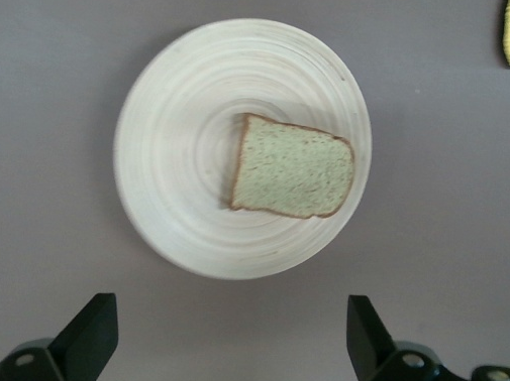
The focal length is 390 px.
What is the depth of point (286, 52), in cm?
44.8
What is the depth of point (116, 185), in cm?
45.6
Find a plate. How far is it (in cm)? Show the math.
Position in the image: (173, 145)
Edges: (242, 19), (242, 279)
Span in pixels = 279 − 19 = 260 px
Physical span ≈ 31.0 cm
Distance = focal length × physical span ÷ span in pixels = 390 × 31.0 ÷ 260 = 46.5 cm
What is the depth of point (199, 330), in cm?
52.2
